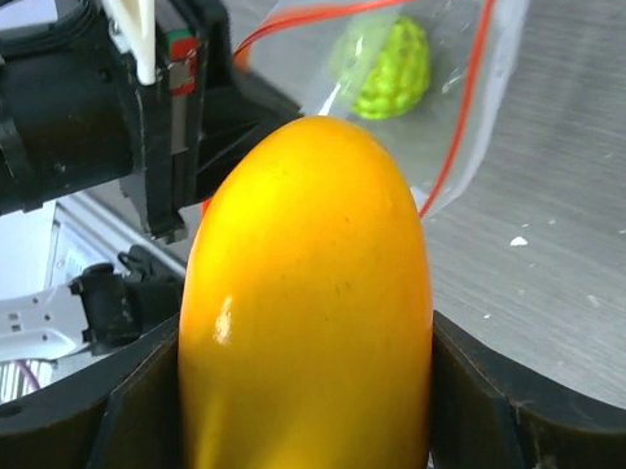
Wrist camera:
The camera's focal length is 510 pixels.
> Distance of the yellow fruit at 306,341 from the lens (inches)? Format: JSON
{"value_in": 3.6}
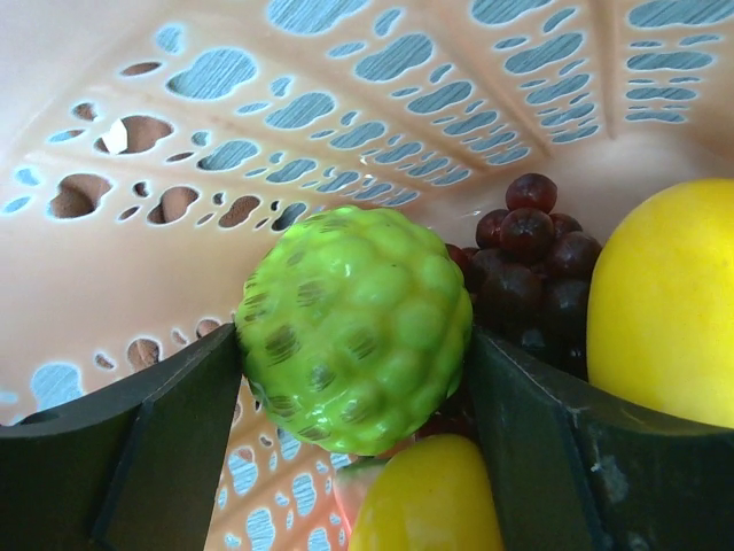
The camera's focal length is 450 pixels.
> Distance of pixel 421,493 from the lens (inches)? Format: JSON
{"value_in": 4.9}
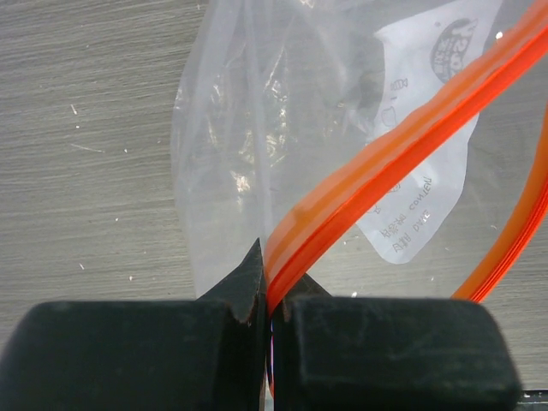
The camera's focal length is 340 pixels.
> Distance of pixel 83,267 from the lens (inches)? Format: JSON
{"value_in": 14.4}
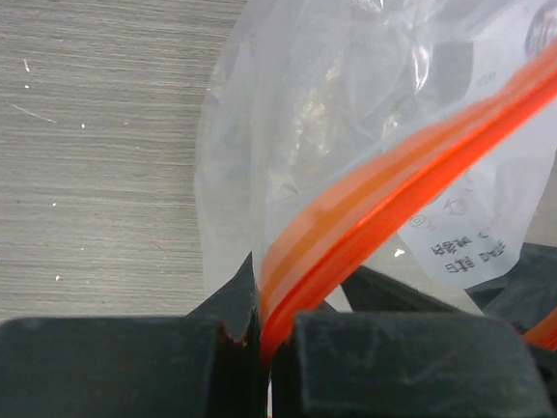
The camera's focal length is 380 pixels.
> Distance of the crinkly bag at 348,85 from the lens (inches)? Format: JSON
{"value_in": 13.8}
